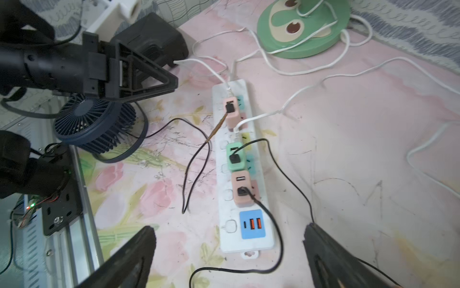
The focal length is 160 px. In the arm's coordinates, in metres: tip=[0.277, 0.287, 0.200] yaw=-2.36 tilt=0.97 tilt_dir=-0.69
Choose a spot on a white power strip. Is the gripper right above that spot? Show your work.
White power strip: pixel (233, 243)
Going straight down, the gripper lands at: (243, 236)
Offset right in the image ≈ -0.014 m
Offset up in the image ≈ -0.009 m
Image right, in the arm's axes = (cos(yaw), sin(yaw)) = (cos(-2.36), sin(-2.36)) = (-0.710, -0.704)
Image up, in the arm's axes = (-sin(yaw), cos(yaw)) = (0.704, -0.710)
Move = offset right · image right + offset up · image up = -0.014 · (-0.710, -0.704) + (-0.009) · (0.704, -0.710) = (0.004, 0.016) m
Target = tip + move = (0.277, 0.287) + (0.004, 0.016) = (0.281, 0.303) m
Distance to move = √(0.004² + 0.016²) = 0.016 m
Lined up (within 0.02 m)? 0.016 < 0.02, so yes
